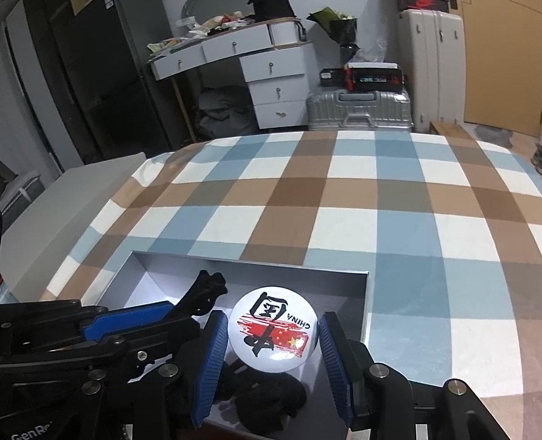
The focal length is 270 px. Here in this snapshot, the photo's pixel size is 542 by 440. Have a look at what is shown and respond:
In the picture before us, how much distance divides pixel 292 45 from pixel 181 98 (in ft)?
2.824

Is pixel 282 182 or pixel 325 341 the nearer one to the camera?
pixel 325 341

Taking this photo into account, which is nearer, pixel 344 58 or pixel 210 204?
pixel 210 204

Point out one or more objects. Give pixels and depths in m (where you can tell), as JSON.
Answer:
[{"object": "grey box lid", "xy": [66, 216], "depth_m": 0.358}, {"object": "round white badge", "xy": [274, 329], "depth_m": 0.112}, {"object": "grey open box", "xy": [354, 294], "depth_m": 0.151}, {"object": "black coiled hair tie", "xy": [267, 404]}]

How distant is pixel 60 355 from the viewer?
0.072 meters

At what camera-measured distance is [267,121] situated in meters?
1.503

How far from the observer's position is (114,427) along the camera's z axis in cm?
5.1

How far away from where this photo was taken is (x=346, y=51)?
1.334m

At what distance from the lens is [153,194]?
420 mm

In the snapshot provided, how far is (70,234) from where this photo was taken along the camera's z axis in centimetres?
34.1

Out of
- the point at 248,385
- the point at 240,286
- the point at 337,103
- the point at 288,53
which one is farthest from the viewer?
the point at 288,53

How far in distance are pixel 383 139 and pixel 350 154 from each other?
0.078m

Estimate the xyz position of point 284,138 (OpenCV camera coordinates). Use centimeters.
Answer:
(2.5, -14.9, 47.2)

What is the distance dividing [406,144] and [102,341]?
443mm

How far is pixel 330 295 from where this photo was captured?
161 mm

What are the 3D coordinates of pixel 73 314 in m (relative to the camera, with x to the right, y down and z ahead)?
(-0.117, 0.052, 0.120)

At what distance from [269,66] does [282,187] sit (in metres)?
1.209

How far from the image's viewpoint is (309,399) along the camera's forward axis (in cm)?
14.1
